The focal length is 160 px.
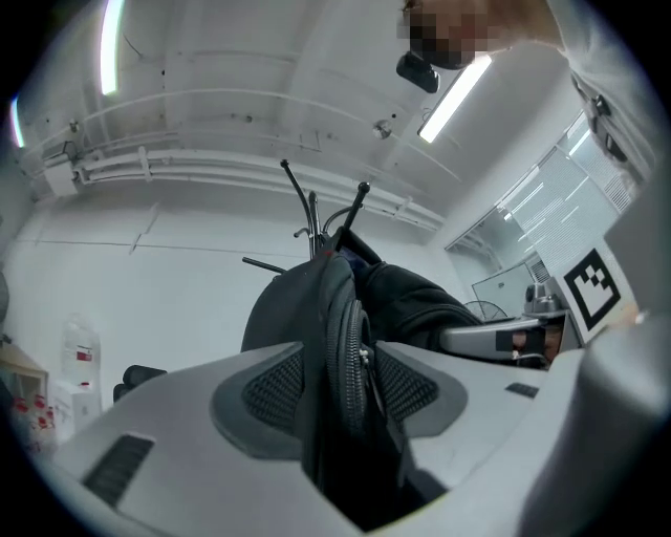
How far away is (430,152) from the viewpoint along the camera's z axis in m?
1.980

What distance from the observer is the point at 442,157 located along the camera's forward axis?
2.034 metres

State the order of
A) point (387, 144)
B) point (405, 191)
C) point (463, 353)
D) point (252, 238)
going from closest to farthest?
1. point (463, 353)
2. point (252, 238)
3. point (387, 144)
4. point (405, 191)

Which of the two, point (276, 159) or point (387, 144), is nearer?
point (276, 159)

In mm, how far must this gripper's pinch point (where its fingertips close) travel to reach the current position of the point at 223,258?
1530

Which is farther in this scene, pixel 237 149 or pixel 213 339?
pixel 237 149

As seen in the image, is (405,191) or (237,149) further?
(405,191)

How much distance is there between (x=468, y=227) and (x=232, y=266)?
294.3 centimetres

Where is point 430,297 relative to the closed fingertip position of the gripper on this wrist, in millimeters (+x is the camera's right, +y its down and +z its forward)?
(108, -14, 72)

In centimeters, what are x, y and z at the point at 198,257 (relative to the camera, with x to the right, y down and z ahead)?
(-123.3, -7.6, 113.1)

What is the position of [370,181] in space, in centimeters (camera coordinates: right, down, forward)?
(52.3, -137.1, 237.2)

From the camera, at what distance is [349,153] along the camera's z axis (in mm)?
2076

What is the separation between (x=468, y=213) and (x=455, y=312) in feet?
8.548

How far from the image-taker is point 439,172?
2275 mm

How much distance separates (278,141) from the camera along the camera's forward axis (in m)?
1.534

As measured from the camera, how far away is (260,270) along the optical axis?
1327 mm

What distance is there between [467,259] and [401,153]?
2007 millimetres

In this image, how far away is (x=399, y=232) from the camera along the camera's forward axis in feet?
8.288

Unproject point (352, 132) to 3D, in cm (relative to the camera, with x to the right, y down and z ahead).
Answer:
(20.4, -190.6, 186.1)

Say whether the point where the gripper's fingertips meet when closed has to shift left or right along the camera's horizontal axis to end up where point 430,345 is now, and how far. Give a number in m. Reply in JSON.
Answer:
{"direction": "right", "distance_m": 0.101}

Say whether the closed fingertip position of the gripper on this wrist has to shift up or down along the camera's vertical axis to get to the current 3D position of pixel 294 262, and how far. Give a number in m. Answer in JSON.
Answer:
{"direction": "up", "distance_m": 0.086}

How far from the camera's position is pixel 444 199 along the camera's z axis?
2250 mm

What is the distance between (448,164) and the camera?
2.105m

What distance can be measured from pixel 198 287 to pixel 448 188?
347.9cm

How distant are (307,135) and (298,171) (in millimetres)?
1066

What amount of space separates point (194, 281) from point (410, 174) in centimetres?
328.7

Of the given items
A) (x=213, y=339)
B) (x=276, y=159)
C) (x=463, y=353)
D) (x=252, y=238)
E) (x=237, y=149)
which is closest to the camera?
(x=463, y=353)
